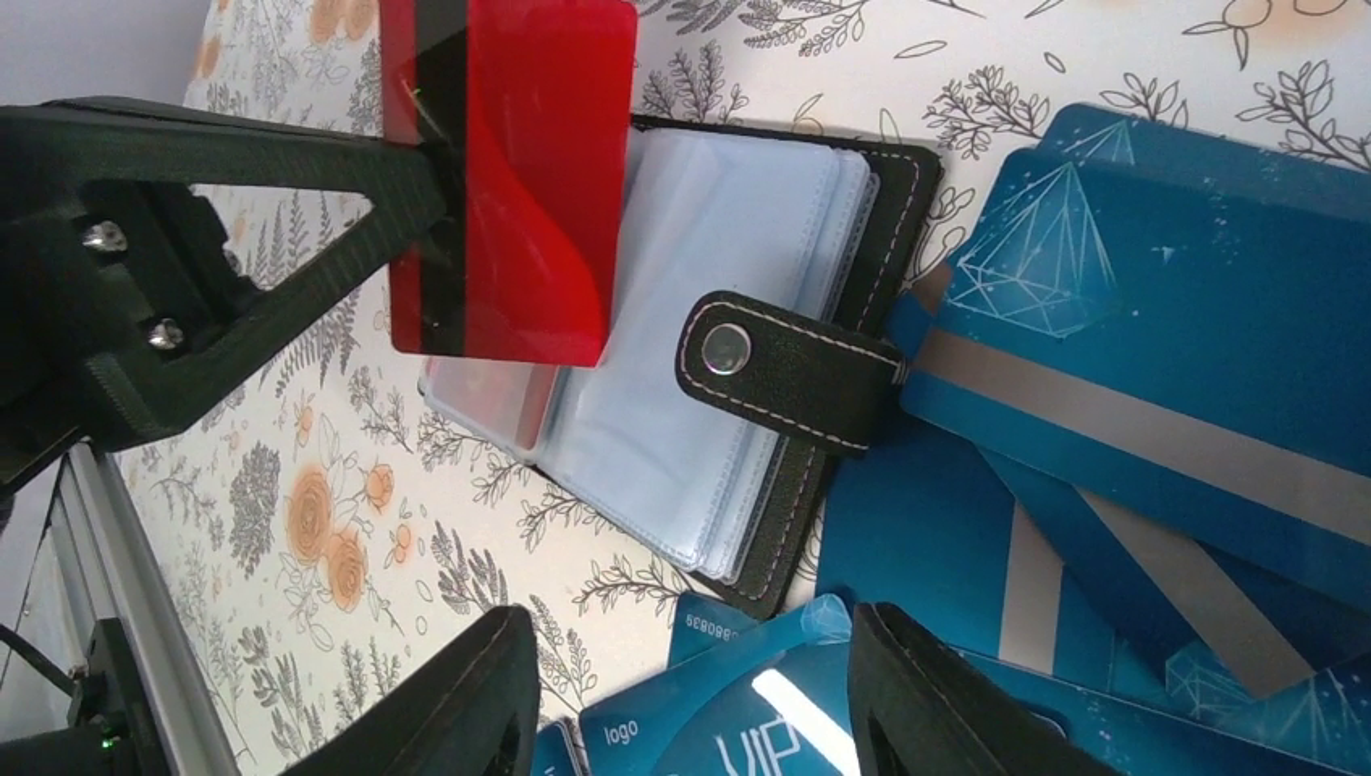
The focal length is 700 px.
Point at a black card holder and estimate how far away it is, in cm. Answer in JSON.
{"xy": [778, 396], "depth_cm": 12.6}
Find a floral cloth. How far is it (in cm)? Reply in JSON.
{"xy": [350, 526], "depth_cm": 27.0}
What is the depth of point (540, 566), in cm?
20.0
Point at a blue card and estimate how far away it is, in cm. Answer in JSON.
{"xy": [1135, 359], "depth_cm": 11.4}
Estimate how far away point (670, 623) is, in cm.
16.9
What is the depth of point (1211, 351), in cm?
10.8
